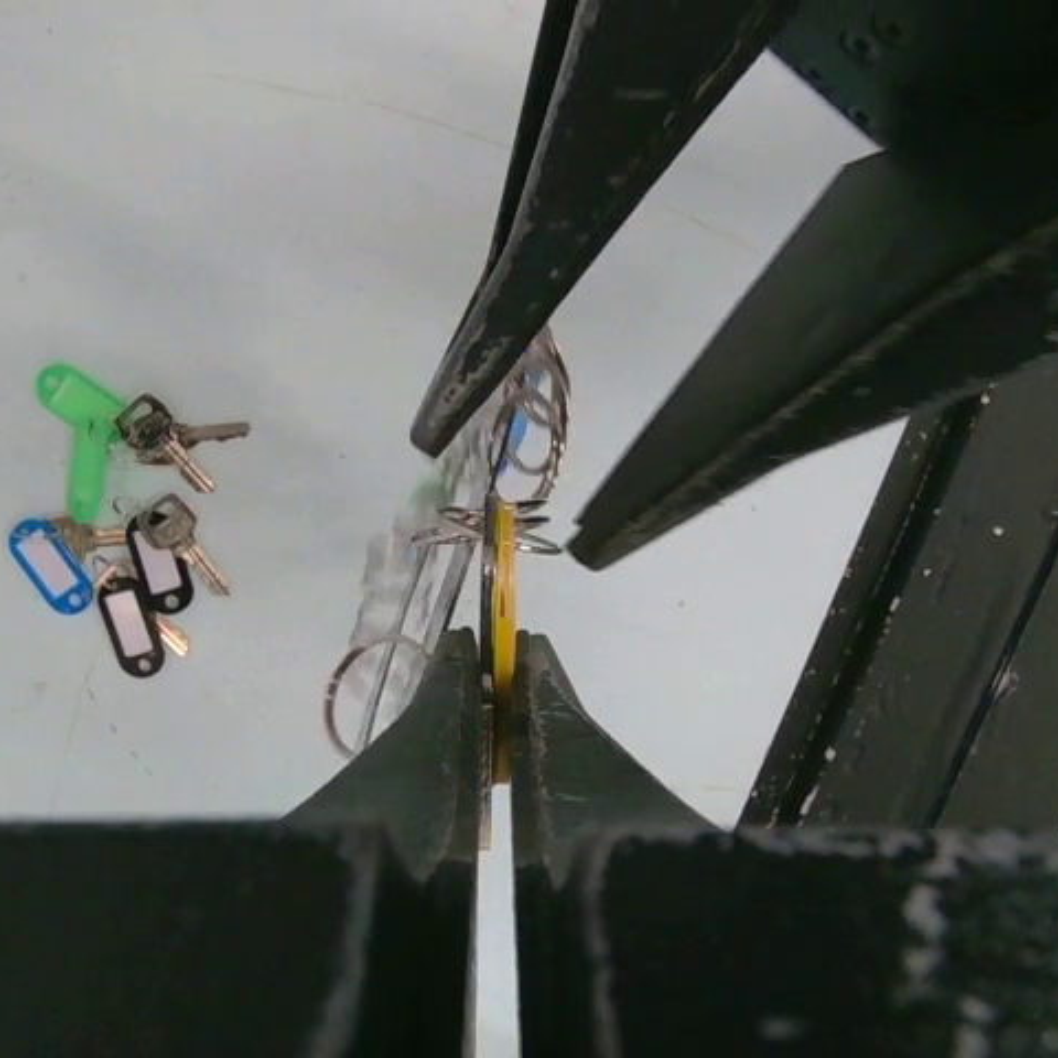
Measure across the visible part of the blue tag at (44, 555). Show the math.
Actual span ≈ 4.9 cm
Endpoints: (22, 523), (83, 612)
Apparent span = sqrt((83 - 22)^2 + (612 - 523)^2) = 108 px
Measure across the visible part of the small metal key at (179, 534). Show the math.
Actual span ≈ 4.9 cm
Endpoints: (150, 505), (226, 581)
Apparent span = sqrt((226 - 150)^2 + (581 - 505)^2) = 107 px
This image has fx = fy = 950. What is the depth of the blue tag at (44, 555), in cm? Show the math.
Distance = focal length * actual span / apparent span = 950 * 4.9 / 108 = 43.1 cm
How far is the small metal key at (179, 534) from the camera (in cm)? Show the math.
Distance = focal length * actual span / apparent span = 950 * 4.9 / 107 = 43.5 cm
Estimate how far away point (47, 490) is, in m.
0.438
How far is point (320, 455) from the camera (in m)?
0.438
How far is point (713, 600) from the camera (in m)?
0.445
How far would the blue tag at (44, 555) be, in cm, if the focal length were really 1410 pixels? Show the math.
Distance = focal length * actual span / apparent span = 1410 * 4.9 / 108 = 64.0 cm
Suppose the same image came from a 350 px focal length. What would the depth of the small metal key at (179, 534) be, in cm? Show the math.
Distance = focal length * actual span / apparent span = 350 * 4.9 / 107 = 16.0 cm
